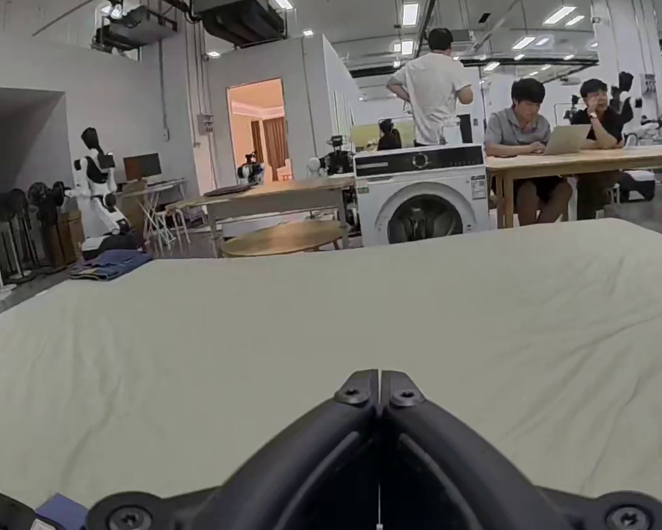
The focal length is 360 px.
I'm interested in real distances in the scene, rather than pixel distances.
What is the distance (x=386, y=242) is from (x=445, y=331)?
3.590 feet

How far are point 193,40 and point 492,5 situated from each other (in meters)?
7.42

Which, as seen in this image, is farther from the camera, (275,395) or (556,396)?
(275,395)

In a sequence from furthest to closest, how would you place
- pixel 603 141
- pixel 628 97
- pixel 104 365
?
pixel 628 97 > pixel 603 141 > pixel 104 365

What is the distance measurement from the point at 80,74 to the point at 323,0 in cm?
629.0

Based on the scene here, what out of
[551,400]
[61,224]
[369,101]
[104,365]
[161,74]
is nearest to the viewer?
[551,400]

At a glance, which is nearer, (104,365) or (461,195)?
(104,365)

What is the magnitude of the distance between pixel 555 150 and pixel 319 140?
512.5 centimetres

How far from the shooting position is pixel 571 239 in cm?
87.4

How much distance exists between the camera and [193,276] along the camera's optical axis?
1083 mm

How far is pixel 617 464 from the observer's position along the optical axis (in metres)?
0.24

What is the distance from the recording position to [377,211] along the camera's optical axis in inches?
62.92

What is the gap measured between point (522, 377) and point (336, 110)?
701.8 cm

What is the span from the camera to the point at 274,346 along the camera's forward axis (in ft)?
2.03

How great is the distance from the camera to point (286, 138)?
6432 mm

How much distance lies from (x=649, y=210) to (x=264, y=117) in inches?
253.15

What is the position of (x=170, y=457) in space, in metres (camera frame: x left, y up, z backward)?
(0.196, -0.233, -0.375)

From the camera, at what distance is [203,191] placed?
6.25 meters

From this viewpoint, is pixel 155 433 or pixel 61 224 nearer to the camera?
pixel 155 433

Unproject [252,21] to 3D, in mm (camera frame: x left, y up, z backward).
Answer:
(1397, 3866, -4905)

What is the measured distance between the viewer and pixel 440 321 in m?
0.61

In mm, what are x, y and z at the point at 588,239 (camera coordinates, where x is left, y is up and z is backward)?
(-726, 51, -850)

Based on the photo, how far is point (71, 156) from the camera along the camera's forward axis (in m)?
4.14
